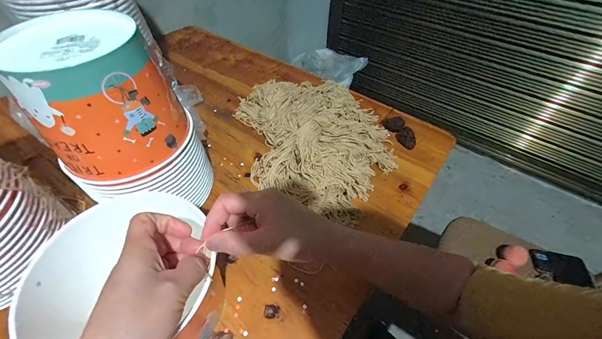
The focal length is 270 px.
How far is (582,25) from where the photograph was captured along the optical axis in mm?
161

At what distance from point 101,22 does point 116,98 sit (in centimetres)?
10.6

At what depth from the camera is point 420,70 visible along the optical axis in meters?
1.334

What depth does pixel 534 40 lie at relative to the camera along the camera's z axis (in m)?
0.208

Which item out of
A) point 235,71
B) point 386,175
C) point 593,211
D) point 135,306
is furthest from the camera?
point 593,211

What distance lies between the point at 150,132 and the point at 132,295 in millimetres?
194

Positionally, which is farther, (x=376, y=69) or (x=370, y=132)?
(x=376, y=69)

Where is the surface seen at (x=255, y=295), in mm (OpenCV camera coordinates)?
(-61, 168, 356)

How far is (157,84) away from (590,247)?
1577 millimetres

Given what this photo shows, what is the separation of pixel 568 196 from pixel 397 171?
3.928ft

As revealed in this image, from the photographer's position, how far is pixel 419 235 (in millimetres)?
1178

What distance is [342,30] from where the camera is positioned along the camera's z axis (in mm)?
1448

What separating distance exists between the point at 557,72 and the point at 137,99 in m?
0.406

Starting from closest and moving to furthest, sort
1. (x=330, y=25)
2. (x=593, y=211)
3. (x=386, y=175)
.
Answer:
1. (x=386, y=175)
2. (x=593, y=211)
3. (x=330, y=25)

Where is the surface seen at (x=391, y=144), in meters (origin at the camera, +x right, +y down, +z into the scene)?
(0.175, -0.049, 0.518)

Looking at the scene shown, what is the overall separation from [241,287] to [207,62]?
595 mm

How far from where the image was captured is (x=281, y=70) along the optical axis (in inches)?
26.53

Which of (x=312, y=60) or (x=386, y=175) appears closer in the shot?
(x=386, y=175)

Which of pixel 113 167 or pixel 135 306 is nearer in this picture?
pixel 135 306

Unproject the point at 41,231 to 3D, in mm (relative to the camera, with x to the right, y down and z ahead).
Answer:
(-336, 80, 345)

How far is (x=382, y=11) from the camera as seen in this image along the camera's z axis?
1153 mm

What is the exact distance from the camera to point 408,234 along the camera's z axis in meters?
1.174

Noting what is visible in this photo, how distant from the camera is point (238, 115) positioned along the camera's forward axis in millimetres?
571
